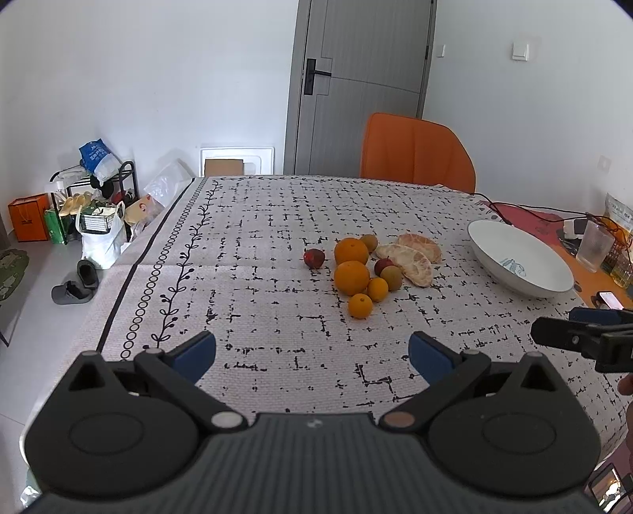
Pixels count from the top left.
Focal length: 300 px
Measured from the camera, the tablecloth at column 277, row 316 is 280 millimeters away.
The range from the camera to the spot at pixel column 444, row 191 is 682 millimeters.
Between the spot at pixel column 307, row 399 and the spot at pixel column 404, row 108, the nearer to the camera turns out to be the spot at pixel column 307, row 399.
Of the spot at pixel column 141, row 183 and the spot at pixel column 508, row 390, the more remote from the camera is the spot at pixel column 141, row 183.
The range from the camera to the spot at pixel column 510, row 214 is 659 millimeters.
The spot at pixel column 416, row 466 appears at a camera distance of 44 millimeters.
